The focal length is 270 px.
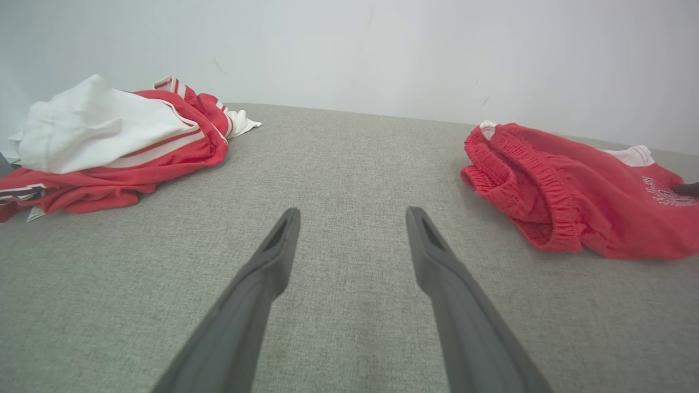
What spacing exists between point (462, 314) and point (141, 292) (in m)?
0.21

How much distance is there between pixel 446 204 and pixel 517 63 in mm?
483

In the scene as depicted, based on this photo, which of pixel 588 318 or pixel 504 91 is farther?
pixel 504 91

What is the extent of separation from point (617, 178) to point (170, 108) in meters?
0.40

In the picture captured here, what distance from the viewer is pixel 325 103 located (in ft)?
2.03

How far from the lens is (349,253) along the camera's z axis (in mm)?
204

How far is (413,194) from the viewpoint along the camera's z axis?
0.26 meters

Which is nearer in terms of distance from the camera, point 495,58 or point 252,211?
point 252,211

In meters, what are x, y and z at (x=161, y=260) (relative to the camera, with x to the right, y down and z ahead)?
(-0.141, 0.038, 0.194)

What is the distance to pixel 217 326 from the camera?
0.06 meters

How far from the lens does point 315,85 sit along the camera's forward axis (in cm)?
59.7

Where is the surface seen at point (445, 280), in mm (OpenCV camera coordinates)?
(28, 21, 77)

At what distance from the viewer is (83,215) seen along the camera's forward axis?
227 mm

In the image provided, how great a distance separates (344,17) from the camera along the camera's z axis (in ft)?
1.69

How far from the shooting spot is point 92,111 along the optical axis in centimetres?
21.4

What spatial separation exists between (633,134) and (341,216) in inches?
30.62
